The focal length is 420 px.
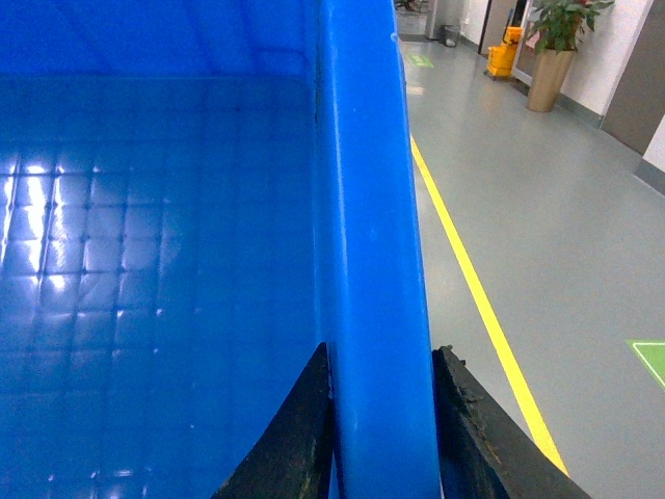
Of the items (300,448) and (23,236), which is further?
(23,236)

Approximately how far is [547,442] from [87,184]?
133.2 centimetres

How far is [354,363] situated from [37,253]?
241mm

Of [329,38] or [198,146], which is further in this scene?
[198,146]

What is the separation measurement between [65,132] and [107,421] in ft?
0.574

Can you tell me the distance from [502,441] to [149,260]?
0.678ft

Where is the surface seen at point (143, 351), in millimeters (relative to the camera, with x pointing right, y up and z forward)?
(-102, -49, 213)

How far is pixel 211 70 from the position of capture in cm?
26.0

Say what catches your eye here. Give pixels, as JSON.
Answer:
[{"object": "potted plant", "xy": [555, 42]}]

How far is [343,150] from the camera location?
8.3cm

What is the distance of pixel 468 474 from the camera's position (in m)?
0.071

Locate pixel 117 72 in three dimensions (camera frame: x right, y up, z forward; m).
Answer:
(-0.141, 0.117, 0.261)

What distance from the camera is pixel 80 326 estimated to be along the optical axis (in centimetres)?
22.5

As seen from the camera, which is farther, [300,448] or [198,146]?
[198,146]

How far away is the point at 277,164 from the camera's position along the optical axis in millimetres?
248

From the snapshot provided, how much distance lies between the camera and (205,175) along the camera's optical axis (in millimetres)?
242

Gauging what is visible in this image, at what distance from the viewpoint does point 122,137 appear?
0.254 m

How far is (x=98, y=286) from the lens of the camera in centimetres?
22.7
